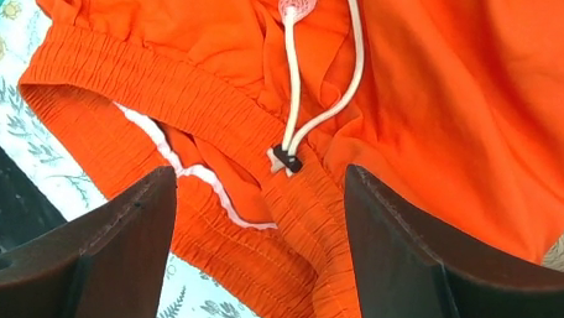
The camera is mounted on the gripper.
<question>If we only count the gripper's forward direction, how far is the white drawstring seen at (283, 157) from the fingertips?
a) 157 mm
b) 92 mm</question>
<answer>b</answer>
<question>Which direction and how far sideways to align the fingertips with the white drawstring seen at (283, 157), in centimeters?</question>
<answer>Right: 1.3 cm.</answer>
